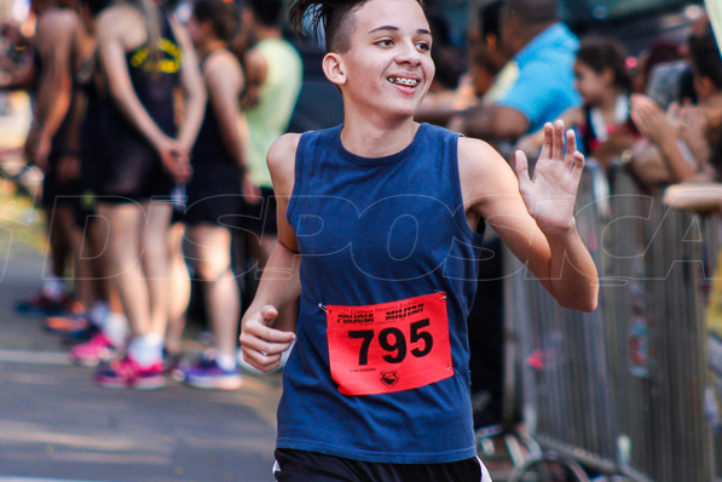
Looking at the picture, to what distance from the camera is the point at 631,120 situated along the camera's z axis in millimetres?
12183

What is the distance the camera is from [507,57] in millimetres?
14002

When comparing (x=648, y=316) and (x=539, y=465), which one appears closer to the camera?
(x=648, y=316)

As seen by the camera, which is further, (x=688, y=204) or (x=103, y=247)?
(x=103, y=247)

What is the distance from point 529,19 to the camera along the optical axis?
13.1 metres

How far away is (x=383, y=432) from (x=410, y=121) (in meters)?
0.68

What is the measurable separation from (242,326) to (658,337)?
393 centimetres

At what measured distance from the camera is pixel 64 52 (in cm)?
1680

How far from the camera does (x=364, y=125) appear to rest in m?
6.19

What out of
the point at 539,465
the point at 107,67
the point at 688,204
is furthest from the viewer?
the point at 107,67

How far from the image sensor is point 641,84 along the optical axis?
13977 millimetres

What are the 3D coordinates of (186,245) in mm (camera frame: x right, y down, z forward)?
(-984, 24, 16402)

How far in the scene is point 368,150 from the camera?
619 centimetres

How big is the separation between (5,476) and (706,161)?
3061 mm

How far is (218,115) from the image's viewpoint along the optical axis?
15244 millimetres

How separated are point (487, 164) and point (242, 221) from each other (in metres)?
10.4

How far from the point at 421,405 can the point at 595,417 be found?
4568mm

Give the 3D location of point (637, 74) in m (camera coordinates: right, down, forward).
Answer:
(1.35, -0.81, 14.09)

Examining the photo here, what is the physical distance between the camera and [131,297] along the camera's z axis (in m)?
14.9

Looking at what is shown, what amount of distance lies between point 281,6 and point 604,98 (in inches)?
151

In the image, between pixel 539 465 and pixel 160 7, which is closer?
pixel 539 465

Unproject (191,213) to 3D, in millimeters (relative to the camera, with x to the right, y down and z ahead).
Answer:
(-900, -145, 15427)

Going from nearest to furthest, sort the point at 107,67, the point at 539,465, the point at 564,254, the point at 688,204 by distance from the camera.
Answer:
1. the point at 564,254
2. the point at 688,204
3. the point at 539,465
4. the point at 107,67
